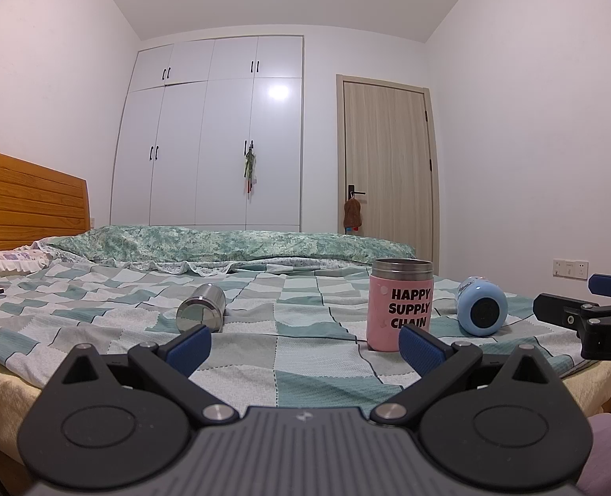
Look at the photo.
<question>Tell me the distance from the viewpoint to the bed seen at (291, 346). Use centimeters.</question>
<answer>35.1</answer>
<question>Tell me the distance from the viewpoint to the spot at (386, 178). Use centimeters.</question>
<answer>244.2</answer>
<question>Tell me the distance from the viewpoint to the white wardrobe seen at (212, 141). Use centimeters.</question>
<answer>232.5</answer>
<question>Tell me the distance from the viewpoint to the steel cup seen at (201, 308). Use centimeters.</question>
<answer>38.3</answer>
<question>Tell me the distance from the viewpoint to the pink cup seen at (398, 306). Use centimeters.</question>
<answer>32.3</answer>
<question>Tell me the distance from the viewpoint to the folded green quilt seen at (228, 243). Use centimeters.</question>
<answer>121.5</answer>
